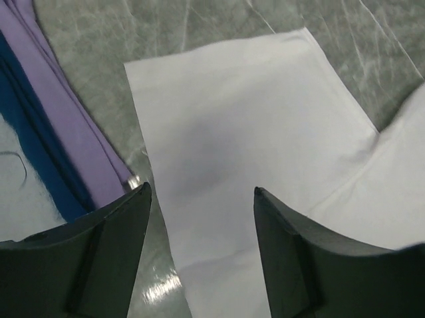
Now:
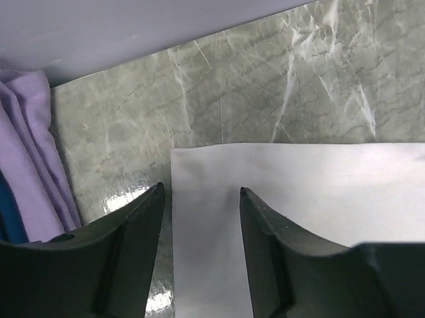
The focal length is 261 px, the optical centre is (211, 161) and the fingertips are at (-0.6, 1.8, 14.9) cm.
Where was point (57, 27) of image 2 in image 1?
out of view
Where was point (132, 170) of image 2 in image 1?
[98, 46]
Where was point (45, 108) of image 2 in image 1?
[29, 7]
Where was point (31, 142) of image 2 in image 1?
[26, 27]
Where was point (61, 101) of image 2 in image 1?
[39, 5]
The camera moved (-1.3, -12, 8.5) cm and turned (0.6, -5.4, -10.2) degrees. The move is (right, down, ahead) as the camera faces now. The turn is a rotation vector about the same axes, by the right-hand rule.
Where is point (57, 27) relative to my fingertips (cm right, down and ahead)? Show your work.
In image 1: out of view, so can't triangulate
Depth: about 13.3 cm
Right of the camera: about -8.0 cm
Down from the camera: about -6.9 cm
From the fingertips = (right, down, depth) - fingertips = (-8.0, -6.9, 13.3) - (-0.6, 1.8, 14.9) = (-7.4, -8.7, -1.6) cm
Would closing now pinch that exact spot? no
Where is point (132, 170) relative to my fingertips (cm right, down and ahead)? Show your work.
In image 1: (98, 46)
Lens distortion: small
Corrected for the turn = (98, 46) rotated by (-0.6, 5.4, 10.2) degrees = (147, 37)
Shift in y = 37 - 170 = -133 px
Pixels from centre = 37 - 161 = -124 px
Depth = (focal length * move down - pixels from centre * move ahead) / shift = (261 * (-12) - (-124) * 8.5) / (-133) = (-3132 - (-1054)) / (-133) = -2078 / (-133) = 15.6 cm
Right of the camera = (x - centre x) * depth / focal length = (132 - 211) * 15.6 / 261 = -4.7 cm
Down from the camera = (y - centre y) * depth / focal length = (170 - 161) * 15.6 / 261 = 0.5 cm
From the fingertips = (right, down, depth) - fingertips = (-4.7, 0.5, 15.6) - (-0.6, 1.8, 14.9) = (-4.1, -1.3, 0.7) cm
Would closing now pinch that exact spot? maybe
